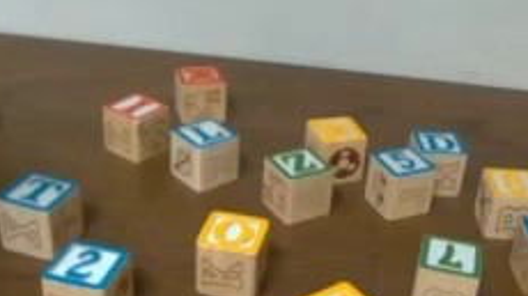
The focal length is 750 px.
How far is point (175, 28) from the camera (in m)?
0.604
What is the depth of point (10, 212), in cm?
36.4
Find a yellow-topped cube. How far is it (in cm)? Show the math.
Location: (513, 196)
Edges: (510, 170), (510, 237)
Span in the image = 237 - 170 = 67 px
Actual span ≈ 3.8 cm
Distance = focal length · actual span / span in the image = 750 · 3.8 / 67 = 42.5 cm
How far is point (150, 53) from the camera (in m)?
0.609
